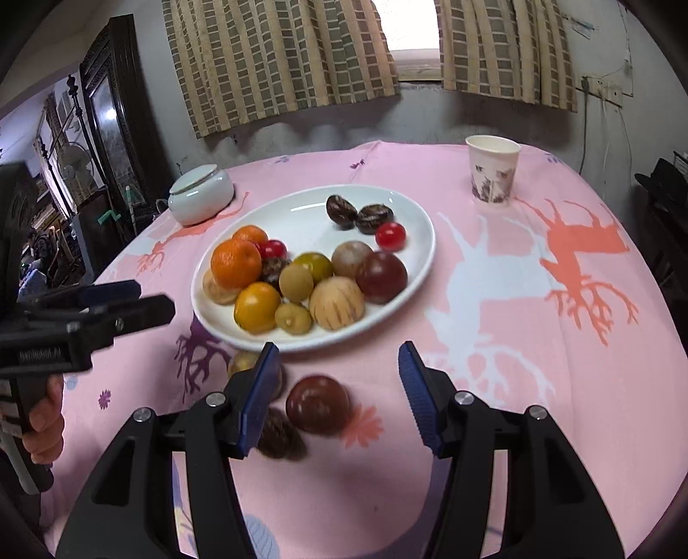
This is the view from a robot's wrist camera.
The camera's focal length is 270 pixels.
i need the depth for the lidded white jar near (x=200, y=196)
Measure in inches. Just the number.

16.2

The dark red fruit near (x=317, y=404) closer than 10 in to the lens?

yes

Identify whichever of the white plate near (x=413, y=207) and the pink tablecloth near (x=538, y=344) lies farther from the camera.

white plate

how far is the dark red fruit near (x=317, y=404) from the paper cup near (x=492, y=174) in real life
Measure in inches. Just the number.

11.7

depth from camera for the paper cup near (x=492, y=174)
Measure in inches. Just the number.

10.1

